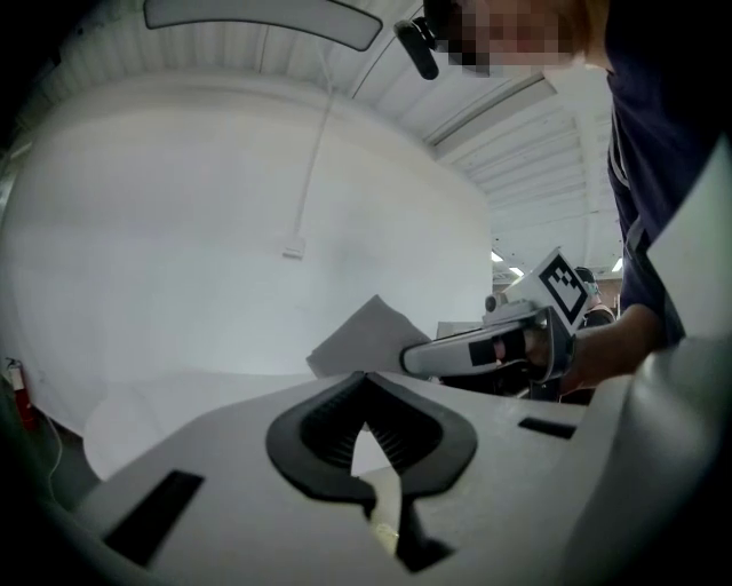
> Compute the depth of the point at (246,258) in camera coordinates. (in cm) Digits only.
64.0
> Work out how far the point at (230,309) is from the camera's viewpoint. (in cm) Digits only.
60.6
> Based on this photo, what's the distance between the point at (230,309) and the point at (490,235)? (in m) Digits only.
2.399
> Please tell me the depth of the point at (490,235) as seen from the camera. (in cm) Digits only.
170.1
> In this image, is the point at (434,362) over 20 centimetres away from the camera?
No.
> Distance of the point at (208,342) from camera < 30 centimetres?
No.
